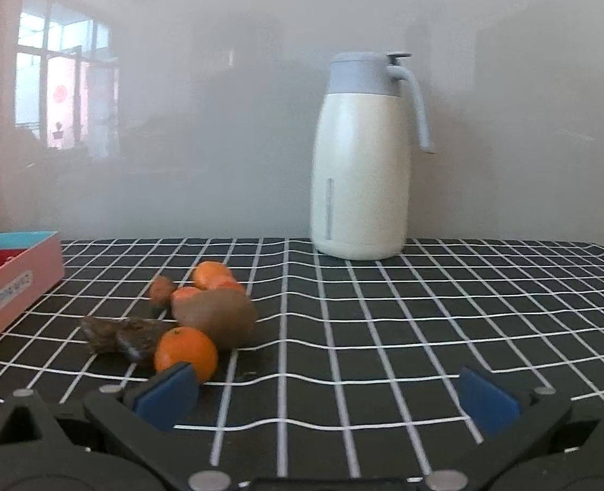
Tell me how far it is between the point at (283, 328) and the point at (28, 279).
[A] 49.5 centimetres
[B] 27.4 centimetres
[B]
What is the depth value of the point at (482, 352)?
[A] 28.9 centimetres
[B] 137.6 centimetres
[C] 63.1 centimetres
[A]
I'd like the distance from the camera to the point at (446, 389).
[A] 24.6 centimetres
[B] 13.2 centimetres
[A]
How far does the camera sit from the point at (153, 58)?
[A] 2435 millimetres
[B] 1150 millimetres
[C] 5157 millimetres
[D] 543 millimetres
[D]
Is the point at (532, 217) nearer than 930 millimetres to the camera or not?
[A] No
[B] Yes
[B]
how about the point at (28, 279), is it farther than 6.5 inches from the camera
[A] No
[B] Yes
[B]
